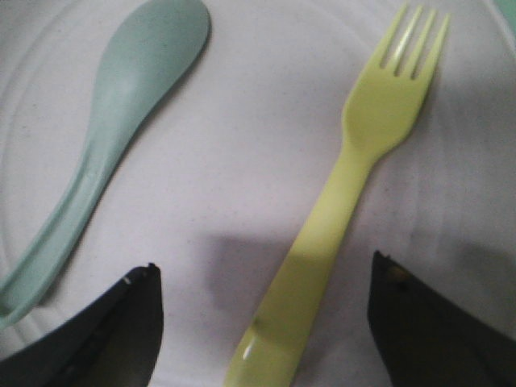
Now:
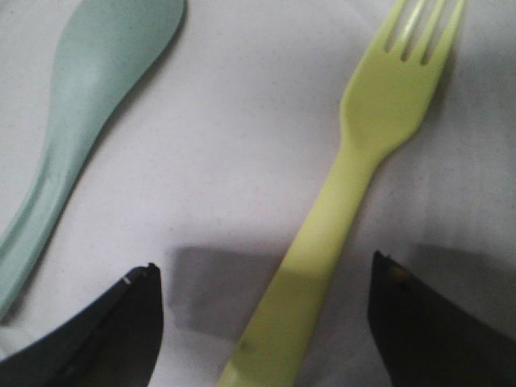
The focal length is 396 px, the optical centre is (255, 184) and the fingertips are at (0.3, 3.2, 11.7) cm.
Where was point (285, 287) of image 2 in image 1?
[293, 271]
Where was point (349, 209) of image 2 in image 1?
[349, 203]
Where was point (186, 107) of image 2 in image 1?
[208, 114]
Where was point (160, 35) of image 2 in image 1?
[188, 52]
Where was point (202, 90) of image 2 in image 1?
[223, 99]
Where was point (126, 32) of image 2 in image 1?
[161, 49]
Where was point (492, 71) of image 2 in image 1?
[471, 86]
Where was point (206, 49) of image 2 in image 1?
[227, 64]
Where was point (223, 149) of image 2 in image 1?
[240, 150]
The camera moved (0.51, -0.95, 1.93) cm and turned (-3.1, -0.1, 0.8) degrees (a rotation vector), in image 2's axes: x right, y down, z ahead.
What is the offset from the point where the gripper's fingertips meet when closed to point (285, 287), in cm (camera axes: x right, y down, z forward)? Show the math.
Match in image 1: (293, 271)
Lens distortion: small
With the camera's turn undone = (293, 271) rotated by (3.1, 0.1, -0.8) degrees = (294, 248)
Disparity in y = 248 − 287 = -39 px
Pixels from centre = 248 − 184 = 64 px
Depth = (focal length × move down − pixels from centre × move ahead) / disparity = (396 × (-0.95) − 64 × 1.93) / (-39) = (-376.2 − 123.52) / (-39) = -499.72 / (-39) = 12.8 cm
Right of the camera = (x − centre x) × depth / focal length = (285 − 255) × 12.8 / 396 = 1.0 cm
Down from the camera = (y − centre y) × depth / focal length = (287 − 184) × 12.8 / 396 = 3.3 cm
From the fingertips = (right, down, depth) − fingertips = (1.0, 3.3, 12.8) − (0.3, 3.2, 11.7) = (0.7, 0.1, 1.1) cm
Between the fingers? maybe
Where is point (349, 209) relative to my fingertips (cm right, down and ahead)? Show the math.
Match in image 1: (349, 203)
Lens distortion: small
With the camera's turn undone = (349, 203) rotated by (3.1, 0.1, -0.8) degrees = (350, 180)
Disparity in y = 180 − 209 = -29 px
Pixels from centre = 180 − 184 = -4 px
Depth = (focal length × move down − pixels from centre × move ahead) / disparity = (396 × (-0.95) − (-4) × 1.93) / (-29) = (-376.2 − (-7.72)) / (-29) = -368.48 / (-29) = 12.7 cm
Right of the camera = (x − centre x) × depth / focal length = (349 − 255) × 12.7 / 396 = 3.0 cm
Down from the camera = (y − centre y) × depth / focal length = (209 − 184) × 12.7 / 396 = 0.8 cm
From the fingertips = (right, down, depth) − fingertips = (3.0, 0.8, 12.7) − (0.3, 3.2, 11.7) = (2.7, -2.4, 1.0) cm
Between the fingers? no
